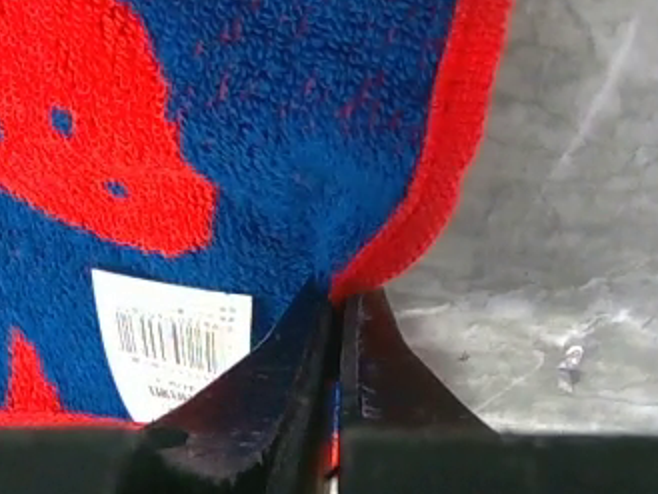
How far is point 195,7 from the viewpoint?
4.35 inches

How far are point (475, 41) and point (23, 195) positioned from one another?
0.276 ft

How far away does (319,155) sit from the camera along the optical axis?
0.124m

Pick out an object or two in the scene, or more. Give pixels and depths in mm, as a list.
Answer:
- white barcode tag (173,323): 159 mm

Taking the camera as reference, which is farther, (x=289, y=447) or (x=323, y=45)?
(x=323, y=45)

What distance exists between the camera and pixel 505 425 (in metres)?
0.175

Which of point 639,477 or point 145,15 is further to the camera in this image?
point 145,15

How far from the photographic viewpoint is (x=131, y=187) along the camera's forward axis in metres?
0.136

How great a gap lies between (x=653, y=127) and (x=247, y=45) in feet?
0.204

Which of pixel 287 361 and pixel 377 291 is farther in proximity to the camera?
pixel 377 291

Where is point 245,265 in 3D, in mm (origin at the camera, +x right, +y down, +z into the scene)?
(-15, 3, 145)

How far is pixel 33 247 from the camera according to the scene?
150mm

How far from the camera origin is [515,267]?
0.141 metres

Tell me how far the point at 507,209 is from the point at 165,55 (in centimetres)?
6.1

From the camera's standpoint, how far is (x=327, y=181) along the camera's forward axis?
12.8cm

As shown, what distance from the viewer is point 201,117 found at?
0.123m

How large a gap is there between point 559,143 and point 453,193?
1.8 centimetres

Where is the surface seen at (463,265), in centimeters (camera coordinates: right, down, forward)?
(2.4, 0.3, 14.2)
